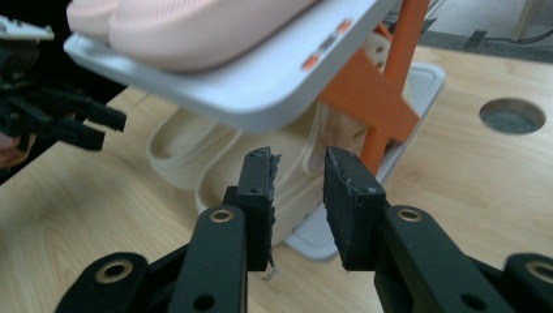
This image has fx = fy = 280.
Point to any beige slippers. (196, 159)
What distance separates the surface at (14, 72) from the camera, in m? 0.288
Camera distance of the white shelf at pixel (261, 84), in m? 0.119
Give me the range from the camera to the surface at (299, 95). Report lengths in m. 0.112
